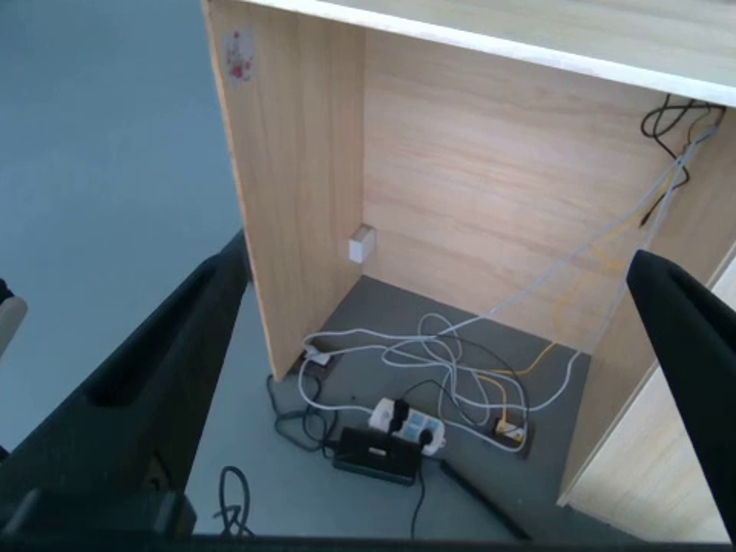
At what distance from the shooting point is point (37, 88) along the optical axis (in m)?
2.39

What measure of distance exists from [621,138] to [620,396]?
519 millimetres

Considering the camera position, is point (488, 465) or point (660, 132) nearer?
point (660, 132)

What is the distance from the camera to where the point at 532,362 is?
137.0 centimetres

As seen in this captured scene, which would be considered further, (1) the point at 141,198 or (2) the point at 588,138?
(1) the point at 141,198

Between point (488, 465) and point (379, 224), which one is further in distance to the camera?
point (379, 224)

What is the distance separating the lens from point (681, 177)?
98.1cm

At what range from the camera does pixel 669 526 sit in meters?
0.98

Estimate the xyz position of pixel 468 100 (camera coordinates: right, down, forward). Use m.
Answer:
(0.224, -0.384, 1.110)

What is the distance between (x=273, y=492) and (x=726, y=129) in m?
1.14

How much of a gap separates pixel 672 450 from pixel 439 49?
35.12 inches

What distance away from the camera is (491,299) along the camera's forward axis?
1.44 m

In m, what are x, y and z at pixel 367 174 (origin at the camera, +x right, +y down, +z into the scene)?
(0.004, -0.268, 1.355)

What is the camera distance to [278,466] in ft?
3.94

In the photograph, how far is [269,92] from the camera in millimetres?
919

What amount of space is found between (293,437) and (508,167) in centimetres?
82.0

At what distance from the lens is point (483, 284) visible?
4.647 feet
